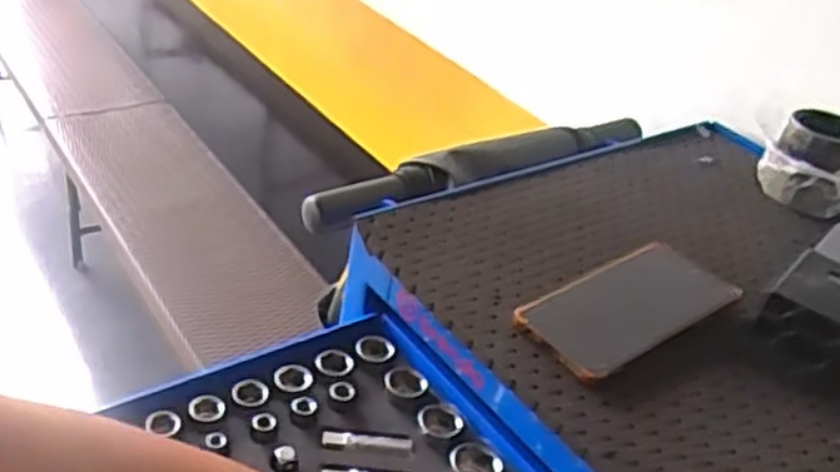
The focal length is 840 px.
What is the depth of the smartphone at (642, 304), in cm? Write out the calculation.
Edges: (513, 320), (741, 291)
True size across the view ≈ 16.8 cm
Size in the image = sqrt((741 - 513)^2 + (320 - 291)^2) = 230 px
Depth = focal length * true size / size in the image = 840 * 16.8 / 230 = 61.4 cm
